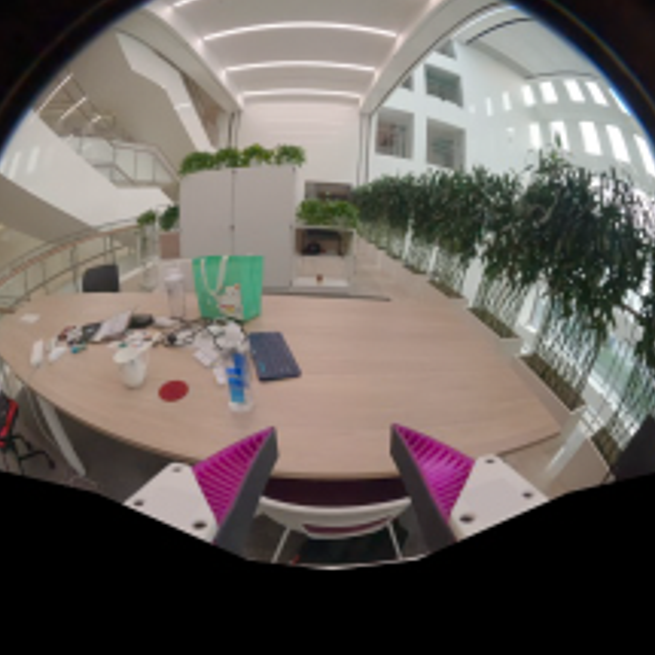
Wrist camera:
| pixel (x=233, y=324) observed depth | 94.0 cm |
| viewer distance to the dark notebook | 82.1 cm |
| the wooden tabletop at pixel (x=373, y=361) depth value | 85.0 cm |
